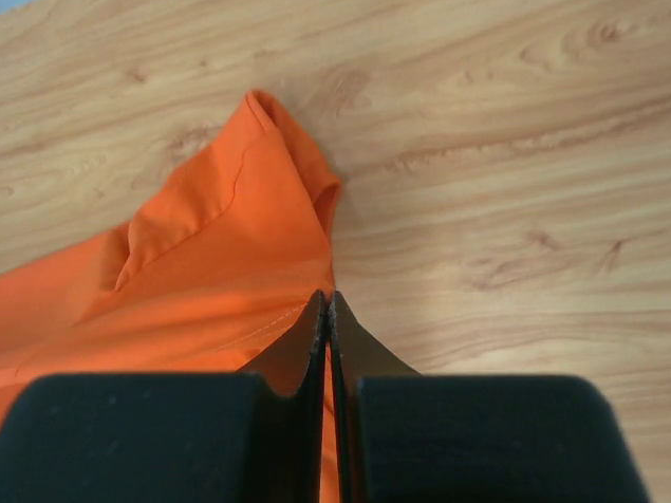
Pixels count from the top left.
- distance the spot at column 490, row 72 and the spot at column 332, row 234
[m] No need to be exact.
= 0.14
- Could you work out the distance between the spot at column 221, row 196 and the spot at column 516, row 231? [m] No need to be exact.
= 0.20
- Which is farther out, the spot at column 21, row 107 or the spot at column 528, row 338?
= spot at column 21, row 107
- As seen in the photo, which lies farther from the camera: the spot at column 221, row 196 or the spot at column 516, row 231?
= spot at column 221, row 196
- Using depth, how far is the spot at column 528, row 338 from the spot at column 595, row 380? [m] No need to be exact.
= 0.04
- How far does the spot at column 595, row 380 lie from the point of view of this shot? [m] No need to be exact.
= 0.24
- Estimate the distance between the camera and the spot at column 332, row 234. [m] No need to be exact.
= 0.27
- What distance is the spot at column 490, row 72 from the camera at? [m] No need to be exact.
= 0.25
